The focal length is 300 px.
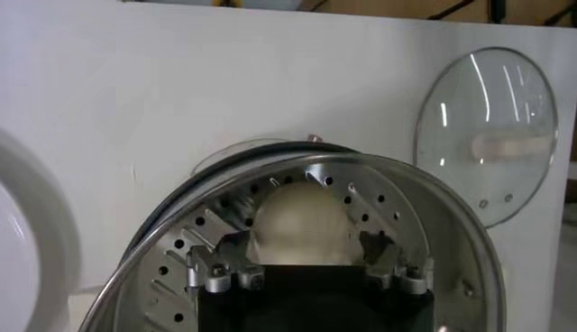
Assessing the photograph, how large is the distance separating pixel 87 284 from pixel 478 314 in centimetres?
40.6

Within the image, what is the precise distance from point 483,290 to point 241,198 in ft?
0.684

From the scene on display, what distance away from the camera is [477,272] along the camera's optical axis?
0.232 meters

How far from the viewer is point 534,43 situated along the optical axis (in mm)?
473

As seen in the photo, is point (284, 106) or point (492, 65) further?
point (492, 65)

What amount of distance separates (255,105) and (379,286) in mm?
271

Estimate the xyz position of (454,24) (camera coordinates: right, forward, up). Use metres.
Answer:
(0.240, 0.431, 0.209)

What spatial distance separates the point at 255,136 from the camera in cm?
37.0

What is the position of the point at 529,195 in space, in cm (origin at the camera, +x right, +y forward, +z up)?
(41.8, 51.3, -4.9)

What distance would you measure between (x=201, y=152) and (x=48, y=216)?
0.582ft

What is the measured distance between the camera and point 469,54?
1.452 feet

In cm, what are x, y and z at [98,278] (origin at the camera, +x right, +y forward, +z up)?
(-22.8, 34.5, -13.1)

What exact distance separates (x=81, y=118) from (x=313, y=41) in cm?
28.2

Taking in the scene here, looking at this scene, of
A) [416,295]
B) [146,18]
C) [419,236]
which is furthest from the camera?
[146,18]

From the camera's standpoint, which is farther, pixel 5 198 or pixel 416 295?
pixel 5 198

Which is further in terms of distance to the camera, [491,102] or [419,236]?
[491,102]

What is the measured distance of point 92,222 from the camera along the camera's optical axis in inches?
13.14

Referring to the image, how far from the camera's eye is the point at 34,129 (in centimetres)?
30.5

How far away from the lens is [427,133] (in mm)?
440

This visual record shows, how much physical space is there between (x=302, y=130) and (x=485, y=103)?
0.306 meters

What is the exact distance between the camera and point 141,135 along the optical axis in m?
0.334

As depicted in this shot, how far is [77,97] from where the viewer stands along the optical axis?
312mm

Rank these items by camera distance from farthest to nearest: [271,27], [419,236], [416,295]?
[271,27], [419,236], [416,295]
